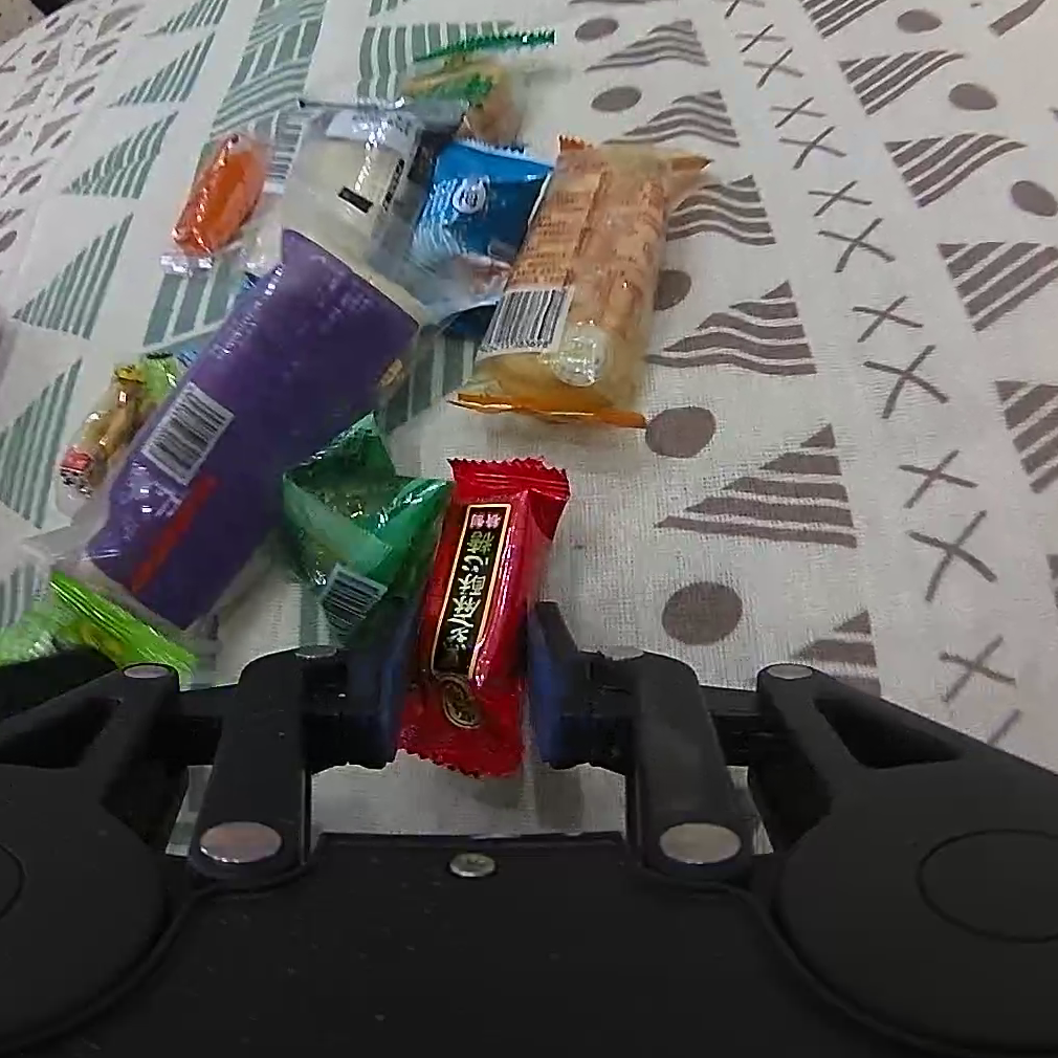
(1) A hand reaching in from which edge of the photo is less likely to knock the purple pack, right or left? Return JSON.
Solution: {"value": "right"}
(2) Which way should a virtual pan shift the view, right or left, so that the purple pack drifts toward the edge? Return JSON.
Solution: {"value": "right"}
